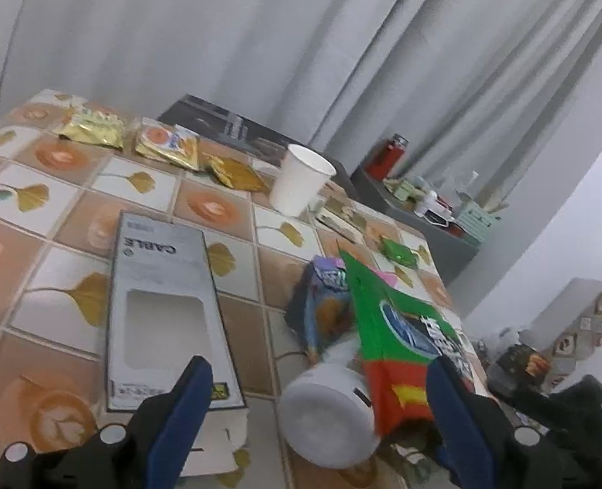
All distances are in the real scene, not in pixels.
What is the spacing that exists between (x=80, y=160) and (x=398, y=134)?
114.0 cm

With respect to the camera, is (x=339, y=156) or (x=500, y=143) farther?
(x=500, y=143)

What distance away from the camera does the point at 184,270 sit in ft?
0.870

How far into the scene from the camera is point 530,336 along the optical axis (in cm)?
160.4

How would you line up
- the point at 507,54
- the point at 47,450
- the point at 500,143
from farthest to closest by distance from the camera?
the point at 500,143, the point at 507,54, the point at 47,450

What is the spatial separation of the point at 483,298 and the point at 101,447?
1.603 meters

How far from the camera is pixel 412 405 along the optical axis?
0.569ft

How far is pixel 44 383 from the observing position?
0.158 meters

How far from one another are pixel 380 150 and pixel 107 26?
41.33 inches

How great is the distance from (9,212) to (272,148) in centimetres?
71.6

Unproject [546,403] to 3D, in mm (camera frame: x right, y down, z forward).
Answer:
(170, 107, 190)

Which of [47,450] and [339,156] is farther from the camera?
[339,156]

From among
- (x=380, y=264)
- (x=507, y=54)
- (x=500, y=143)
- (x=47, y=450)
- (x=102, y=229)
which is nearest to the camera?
(x=47, y=450)

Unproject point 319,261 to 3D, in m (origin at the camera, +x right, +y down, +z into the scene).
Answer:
(0.018, 0.016, 0.343)

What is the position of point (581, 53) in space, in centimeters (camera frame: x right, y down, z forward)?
(129.6, -95.0, 114.1)

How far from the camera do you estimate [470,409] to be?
8.0cm

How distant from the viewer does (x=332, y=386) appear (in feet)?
0.591

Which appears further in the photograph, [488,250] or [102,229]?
[488,250]

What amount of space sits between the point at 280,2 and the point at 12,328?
3.641ft

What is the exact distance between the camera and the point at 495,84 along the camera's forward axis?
1.235 meters

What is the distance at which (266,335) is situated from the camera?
293 millimetres

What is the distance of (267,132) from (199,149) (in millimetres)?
527

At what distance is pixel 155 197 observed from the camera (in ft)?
1.212
